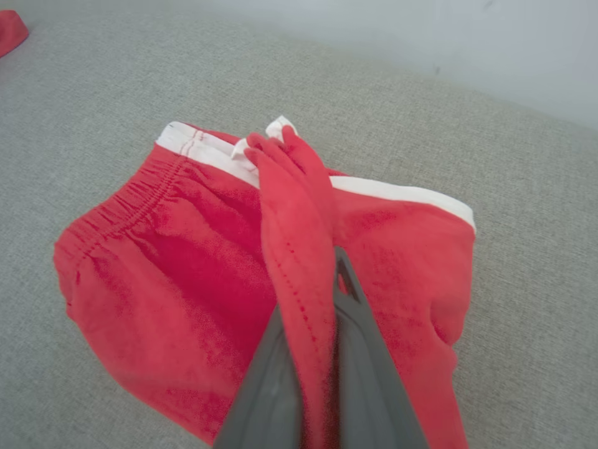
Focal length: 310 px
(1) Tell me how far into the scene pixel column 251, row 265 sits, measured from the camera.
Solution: 13.6 centimeters
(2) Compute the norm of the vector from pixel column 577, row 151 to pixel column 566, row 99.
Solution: 18.3 centimeters
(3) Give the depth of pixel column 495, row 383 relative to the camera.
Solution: 13.6 centimeters
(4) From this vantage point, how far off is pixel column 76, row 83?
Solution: 28.0 centimeters
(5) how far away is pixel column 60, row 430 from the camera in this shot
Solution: 16.3 centimeters
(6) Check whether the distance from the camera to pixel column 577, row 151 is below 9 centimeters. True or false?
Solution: false
